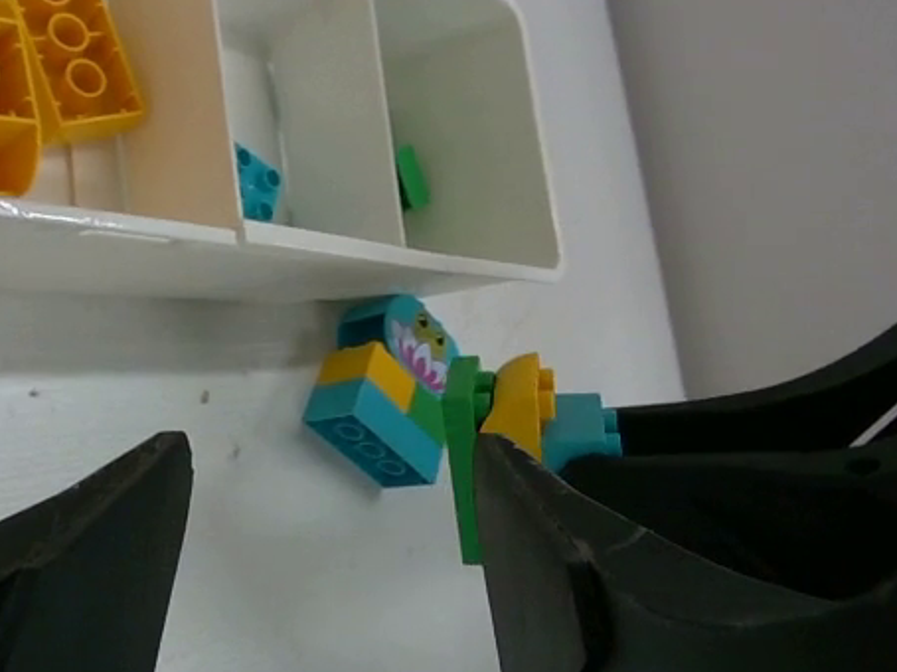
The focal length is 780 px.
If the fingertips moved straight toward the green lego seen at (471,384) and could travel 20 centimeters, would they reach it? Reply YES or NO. YES
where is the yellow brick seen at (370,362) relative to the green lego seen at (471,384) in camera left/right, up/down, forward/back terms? 3.1 centimeters left, 0.7 centimeters up, 9.9 centimeters forward
